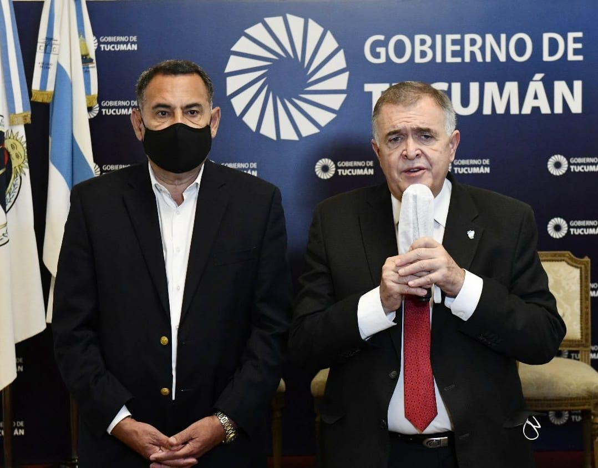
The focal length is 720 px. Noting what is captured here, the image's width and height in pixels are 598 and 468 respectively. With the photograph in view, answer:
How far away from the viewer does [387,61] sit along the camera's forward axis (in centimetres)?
421

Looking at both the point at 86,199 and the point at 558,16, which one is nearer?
the point at 86,199

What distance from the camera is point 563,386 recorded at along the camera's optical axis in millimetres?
3676

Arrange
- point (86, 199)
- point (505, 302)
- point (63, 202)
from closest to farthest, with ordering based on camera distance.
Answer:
point (505, 302), point (86, 199), point (63, 202)

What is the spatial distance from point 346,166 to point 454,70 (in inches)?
32.9

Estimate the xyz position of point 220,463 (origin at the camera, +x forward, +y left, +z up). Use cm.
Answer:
(245, 27, -78)

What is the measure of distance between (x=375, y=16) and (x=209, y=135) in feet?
6.64

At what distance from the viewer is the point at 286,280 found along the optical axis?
2594mm

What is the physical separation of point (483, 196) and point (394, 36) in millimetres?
2047

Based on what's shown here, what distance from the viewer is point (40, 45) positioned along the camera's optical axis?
156 inches

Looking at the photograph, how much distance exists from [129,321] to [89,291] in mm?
176

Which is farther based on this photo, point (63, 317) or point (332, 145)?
point (332, 145)

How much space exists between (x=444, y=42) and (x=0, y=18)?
2.42 metres

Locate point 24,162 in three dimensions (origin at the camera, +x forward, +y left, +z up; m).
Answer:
(3.91, 1.48, 0.39)

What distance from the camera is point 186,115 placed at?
8.34ft

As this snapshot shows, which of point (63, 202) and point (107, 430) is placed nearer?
point (107, 430)

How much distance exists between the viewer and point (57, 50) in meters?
3.97

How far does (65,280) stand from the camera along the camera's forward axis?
245 cm

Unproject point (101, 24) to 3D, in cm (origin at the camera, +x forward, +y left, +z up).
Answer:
(418, 114, 121)

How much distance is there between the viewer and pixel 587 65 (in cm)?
418

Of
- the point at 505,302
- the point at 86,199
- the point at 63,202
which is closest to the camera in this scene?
the point at 505,302

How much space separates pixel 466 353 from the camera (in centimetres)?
220

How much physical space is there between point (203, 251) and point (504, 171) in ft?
7.84
